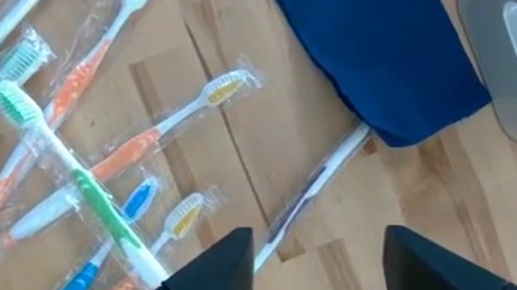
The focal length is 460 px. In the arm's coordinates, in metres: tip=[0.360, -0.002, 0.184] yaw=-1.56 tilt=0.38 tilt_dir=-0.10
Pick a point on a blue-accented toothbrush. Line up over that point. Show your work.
Blue-accented toothbrush: at (138, 204)
Going straight down, the gripper lands at: (289, 206)
Gap right in the image ≈ -0.094 m
Gap up in the image ≈ 0.002 m
Image right, in the arm's axes = (cos(yaw), sin(yaw)) = (cos(-1.56), sin(-1.56)) = (0.011, -1.000)
Image up, in the arm's axes = (-sin(yaw), cos(yaw)) = (1.000, 0.011)
Move = gap right * image right + gap up * image up = -0.094 * (0.011, -1.000) + 0.002 * (1.000, 0.011) = (0.001, 0.094) m
New position = tip + move = (0.360, -0.002) + (0.001, 0.094) = (0.361, 0.092) m
Length of the move = sqrt(0.001^2 + 0.094^2) = 0.094 m
Lined up before moving (within 0.02 m)? 0.094 >= 0.02, so no
